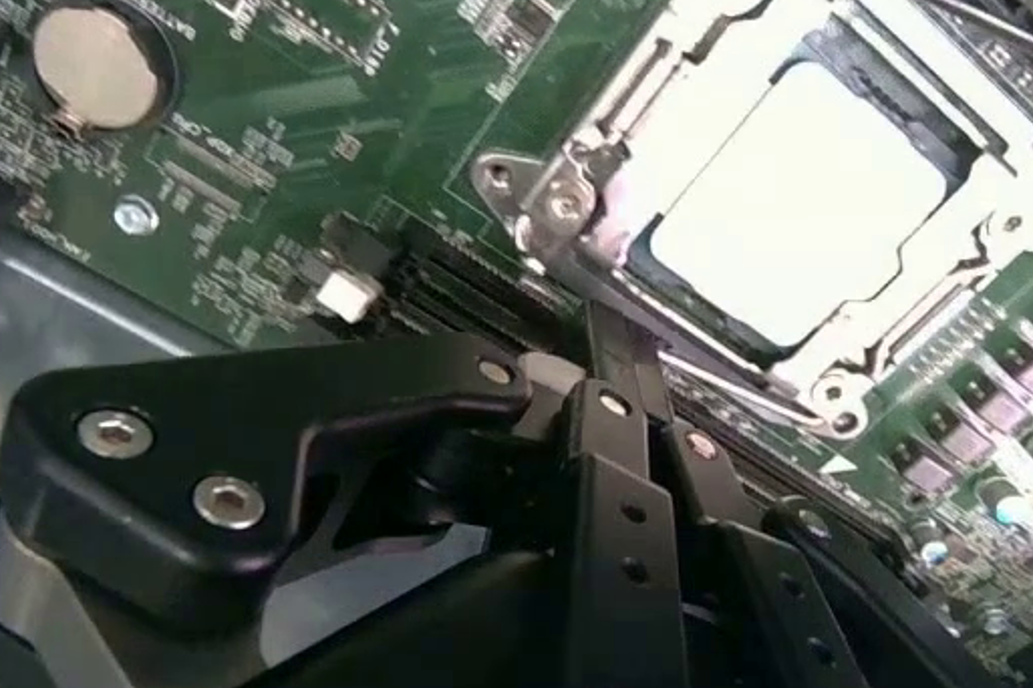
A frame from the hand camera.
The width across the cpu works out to 4.4 centimeters.
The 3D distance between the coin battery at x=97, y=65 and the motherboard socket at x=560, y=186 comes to 8.1 centimeters.
